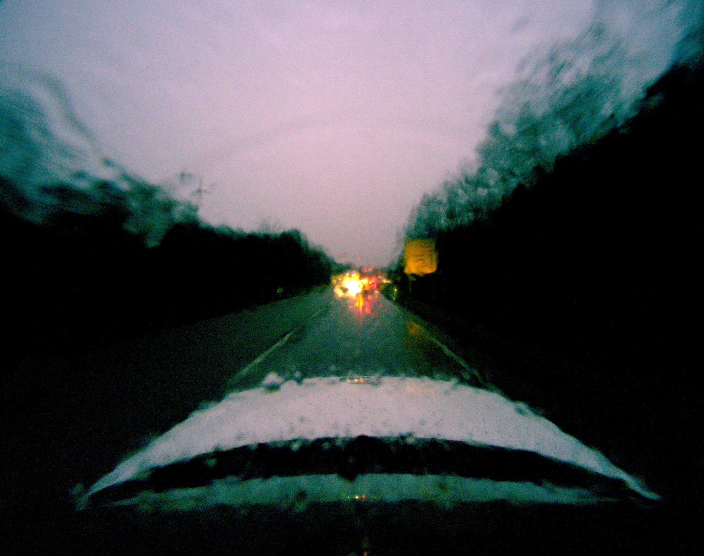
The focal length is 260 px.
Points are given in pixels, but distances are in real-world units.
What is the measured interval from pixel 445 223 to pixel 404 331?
8437 mm

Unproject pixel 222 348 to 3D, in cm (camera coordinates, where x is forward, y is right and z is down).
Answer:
(598, -305, 161)

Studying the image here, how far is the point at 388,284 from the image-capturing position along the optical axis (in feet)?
65.1

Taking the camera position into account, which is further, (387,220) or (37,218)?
(387,220)

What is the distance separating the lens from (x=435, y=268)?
64.1 feet

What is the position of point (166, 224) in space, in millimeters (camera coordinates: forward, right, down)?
(16026, -11592, -3147)

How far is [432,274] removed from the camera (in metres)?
19.6

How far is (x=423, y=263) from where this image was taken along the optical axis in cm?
1964

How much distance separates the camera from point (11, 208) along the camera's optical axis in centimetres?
870

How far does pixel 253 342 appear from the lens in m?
6.30

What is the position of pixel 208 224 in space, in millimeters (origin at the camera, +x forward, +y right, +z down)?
(21988, -12384, -4318)

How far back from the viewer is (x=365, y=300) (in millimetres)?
29001

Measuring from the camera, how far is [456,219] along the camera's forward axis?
19.0 m

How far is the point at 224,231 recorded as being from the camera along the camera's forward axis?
2183 cm

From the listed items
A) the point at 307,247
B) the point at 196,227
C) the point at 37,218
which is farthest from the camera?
the point at 307,247

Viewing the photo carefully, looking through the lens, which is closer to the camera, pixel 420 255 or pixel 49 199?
pixel 49 199

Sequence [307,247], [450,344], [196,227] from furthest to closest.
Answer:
[307,247], [196,227], [450,344]

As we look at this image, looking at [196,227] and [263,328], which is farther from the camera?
[196,227]

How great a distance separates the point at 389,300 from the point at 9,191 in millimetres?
18189

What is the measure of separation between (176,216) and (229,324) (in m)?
11.5

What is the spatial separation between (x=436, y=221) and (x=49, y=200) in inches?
787

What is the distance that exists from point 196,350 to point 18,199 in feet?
29.1

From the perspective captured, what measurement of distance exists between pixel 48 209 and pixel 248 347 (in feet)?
35.3
